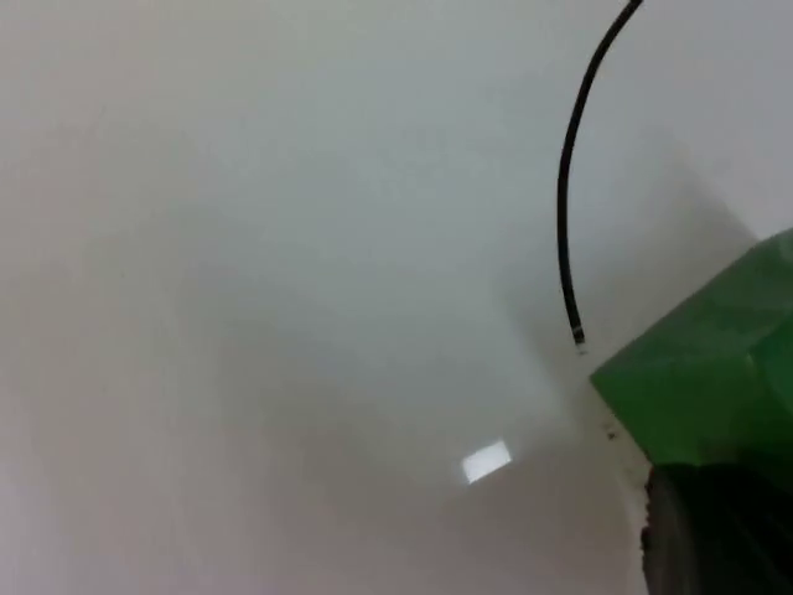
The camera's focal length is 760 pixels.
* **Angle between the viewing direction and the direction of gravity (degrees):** 14
